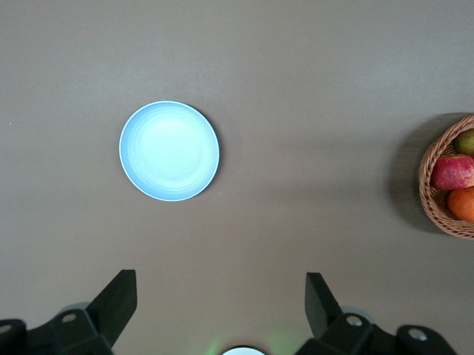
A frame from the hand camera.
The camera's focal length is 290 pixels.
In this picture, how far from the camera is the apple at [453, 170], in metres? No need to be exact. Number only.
0.50
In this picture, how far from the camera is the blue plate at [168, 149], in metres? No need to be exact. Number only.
0.58
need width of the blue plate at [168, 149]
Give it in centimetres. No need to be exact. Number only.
20
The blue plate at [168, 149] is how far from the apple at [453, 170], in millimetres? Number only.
526
